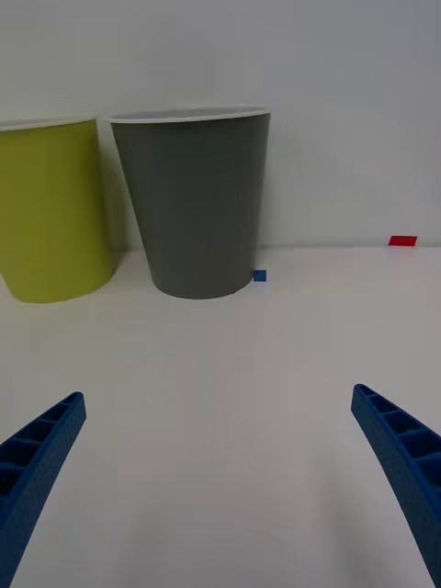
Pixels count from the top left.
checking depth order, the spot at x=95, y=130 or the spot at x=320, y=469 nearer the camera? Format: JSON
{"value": "spot at x=320, y=469"}
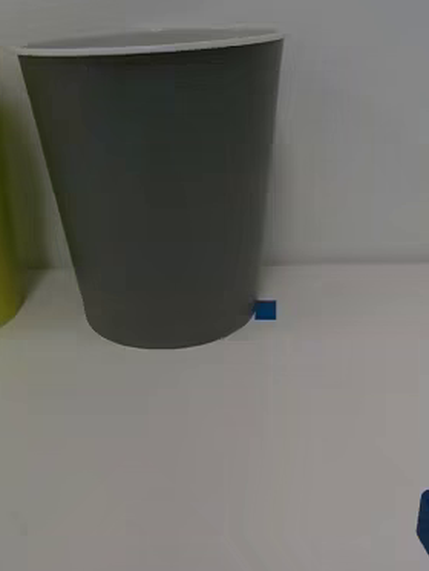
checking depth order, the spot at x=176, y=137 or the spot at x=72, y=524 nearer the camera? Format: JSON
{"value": "spot at x=72, y=524"}
